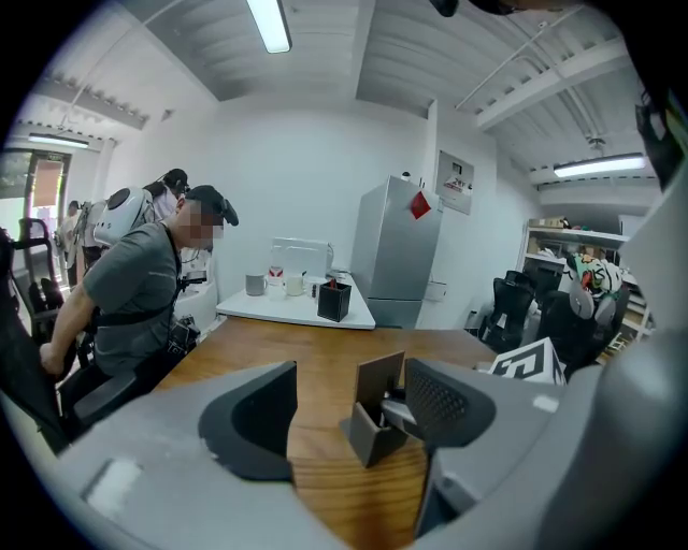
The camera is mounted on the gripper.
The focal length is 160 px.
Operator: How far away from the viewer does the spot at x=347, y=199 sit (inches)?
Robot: 56.2in
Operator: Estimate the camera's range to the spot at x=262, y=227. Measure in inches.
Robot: 56.3in
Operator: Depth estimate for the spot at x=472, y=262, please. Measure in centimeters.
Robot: 150.0cm
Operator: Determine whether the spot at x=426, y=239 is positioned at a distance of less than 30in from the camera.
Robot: No
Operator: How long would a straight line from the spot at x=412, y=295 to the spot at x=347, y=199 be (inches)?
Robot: 40.7in
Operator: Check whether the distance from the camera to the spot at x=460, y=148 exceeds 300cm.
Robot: No
